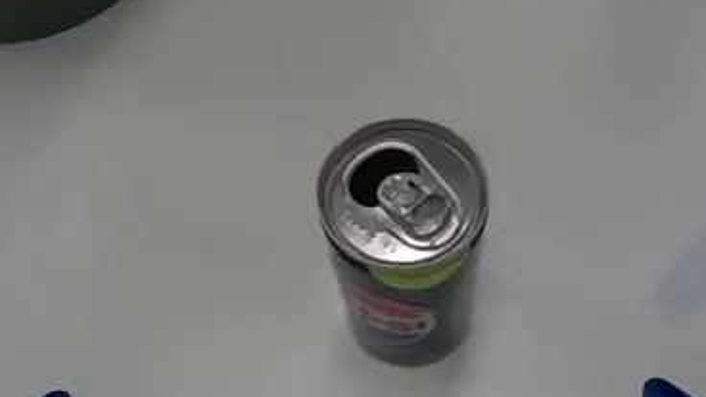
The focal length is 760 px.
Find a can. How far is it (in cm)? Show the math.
Position in the image: (405, 223)
Edge pixels: (330, 241), (478, 241)
Apparent span = 478 − 330 = 148 px
Physical span ≈ 4.4 cm
Depth = focal length × physical span / apparent span = 760 × 4.4 / 148 = 22.6 cm
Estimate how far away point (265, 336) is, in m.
0.321
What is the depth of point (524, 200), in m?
0.343
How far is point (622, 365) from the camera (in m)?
0.306
